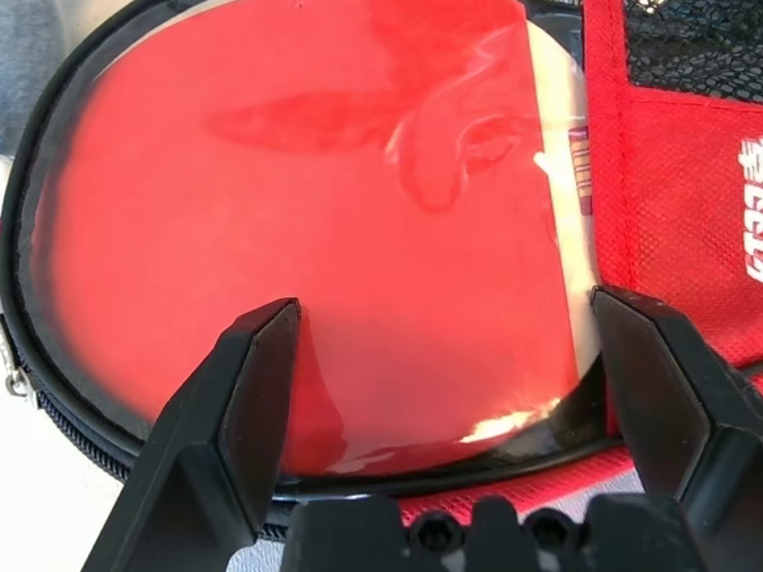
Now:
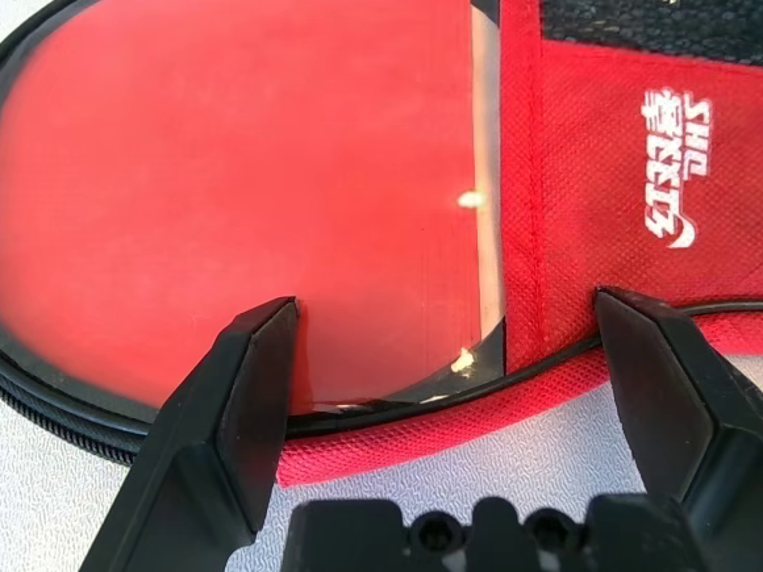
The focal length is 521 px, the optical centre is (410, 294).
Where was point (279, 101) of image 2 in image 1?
[355, 142]
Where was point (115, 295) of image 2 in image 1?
[200, 338]
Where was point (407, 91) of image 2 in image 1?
[483, 130]
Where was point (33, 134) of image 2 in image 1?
[118, 179]
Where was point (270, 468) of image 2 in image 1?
on the gripper
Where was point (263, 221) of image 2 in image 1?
[344, 265]
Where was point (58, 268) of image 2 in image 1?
[145, 312]
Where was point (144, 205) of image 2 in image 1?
[225, 249]
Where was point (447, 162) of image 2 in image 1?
[527, 203]
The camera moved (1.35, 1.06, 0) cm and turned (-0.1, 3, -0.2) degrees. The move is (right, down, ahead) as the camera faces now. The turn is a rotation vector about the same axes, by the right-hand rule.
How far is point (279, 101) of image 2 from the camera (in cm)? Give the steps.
Same point in image 1: (355, 142)
Lens distortion: small
Without the rotation = (355, 142) rotated by (0.1, -3, 0.2) degrees = (328, 140)
Parallax in x = 328 - 279 = 49 px
Pixels from centre = 328 - 410 = -82 px
Depth = (focal length · move right - pixels from centre · move ahead) / parallax = (521 · 1.35 - (-82) · 0) / 49 = (703.35 - 0) / 49 = 703.35 / 49 = 14.4 cm
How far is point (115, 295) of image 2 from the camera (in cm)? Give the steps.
Same point in image 1: (200, 338)
Lens distortion: small
Without the rotation = (200, 338) rotated by (0.1, -3, 0.2) degrees = (167, 337)
Parallax in x = 167 - 115 = 52 px
Pixels from centre = 167 - 410 = -243 px
Depth = (focal length · move right - pixels from centre · move ahead) / parallax = (521 · 1.35 - (-243) · 0) / 52 = (703.35 - 0) / 52 = 703.35 / 52 = 13.5 cm
